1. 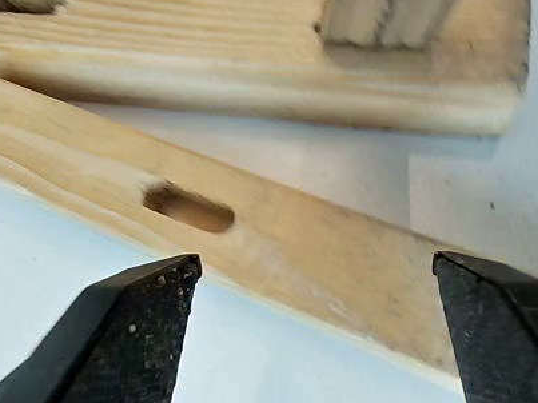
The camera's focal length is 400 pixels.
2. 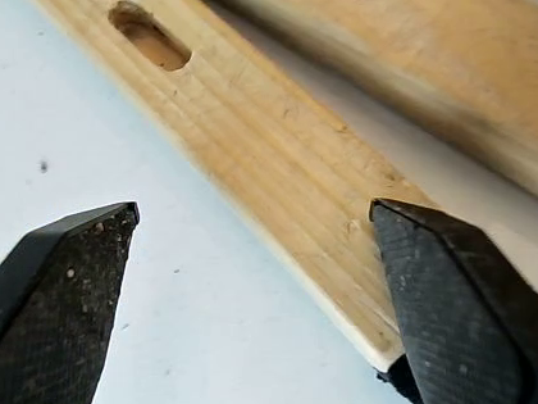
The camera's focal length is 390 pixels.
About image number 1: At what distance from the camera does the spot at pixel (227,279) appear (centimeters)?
13.2

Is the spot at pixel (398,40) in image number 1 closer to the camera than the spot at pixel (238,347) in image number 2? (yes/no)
no

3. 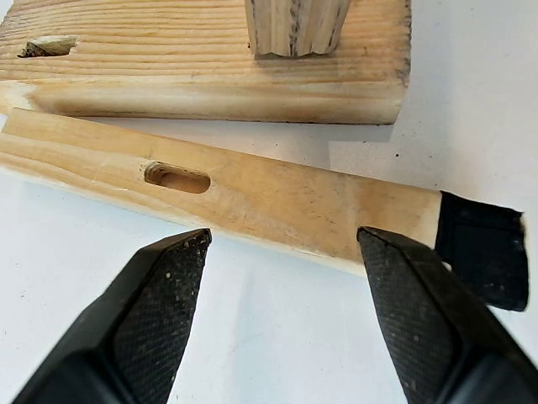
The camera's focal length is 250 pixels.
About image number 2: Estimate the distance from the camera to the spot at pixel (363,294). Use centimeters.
9.6

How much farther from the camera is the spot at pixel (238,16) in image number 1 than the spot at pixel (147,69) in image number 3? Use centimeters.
3.1

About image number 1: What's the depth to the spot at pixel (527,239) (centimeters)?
13.6

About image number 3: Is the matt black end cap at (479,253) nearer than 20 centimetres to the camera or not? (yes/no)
yes

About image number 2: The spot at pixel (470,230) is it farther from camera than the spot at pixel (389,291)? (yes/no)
no

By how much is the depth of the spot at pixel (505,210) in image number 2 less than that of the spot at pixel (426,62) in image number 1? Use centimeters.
3.3

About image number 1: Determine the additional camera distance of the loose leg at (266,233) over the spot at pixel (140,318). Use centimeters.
6.3

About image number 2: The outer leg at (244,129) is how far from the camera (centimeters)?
11.2

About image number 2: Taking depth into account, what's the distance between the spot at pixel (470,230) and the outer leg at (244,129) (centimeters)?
6.4

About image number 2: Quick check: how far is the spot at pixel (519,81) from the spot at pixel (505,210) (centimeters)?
3.4

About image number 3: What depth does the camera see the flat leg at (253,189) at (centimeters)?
11.6

